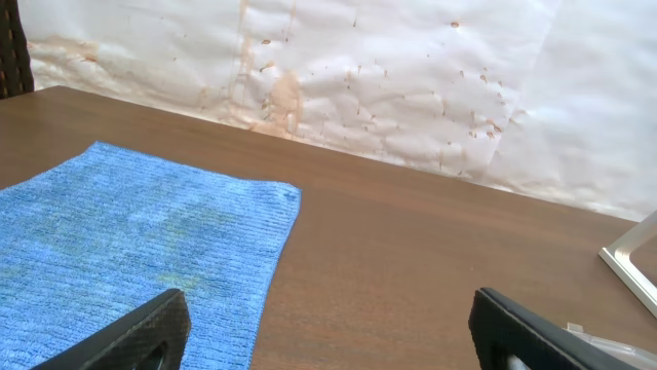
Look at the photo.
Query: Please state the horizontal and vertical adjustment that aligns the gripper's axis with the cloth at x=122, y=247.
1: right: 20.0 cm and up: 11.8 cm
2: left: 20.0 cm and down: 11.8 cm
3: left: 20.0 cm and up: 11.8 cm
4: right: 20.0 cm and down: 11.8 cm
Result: 2: left: 20.0 cm and down: 11.8 cm
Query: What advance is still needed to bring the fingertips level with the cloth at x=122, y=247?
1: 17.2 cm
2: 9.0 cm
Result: 1: 17.2 cm
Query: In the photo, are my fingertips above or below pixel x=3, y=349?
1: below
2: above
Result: 2: above
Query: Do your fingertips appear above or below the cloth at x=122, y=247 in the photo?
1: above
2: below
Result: 2: below
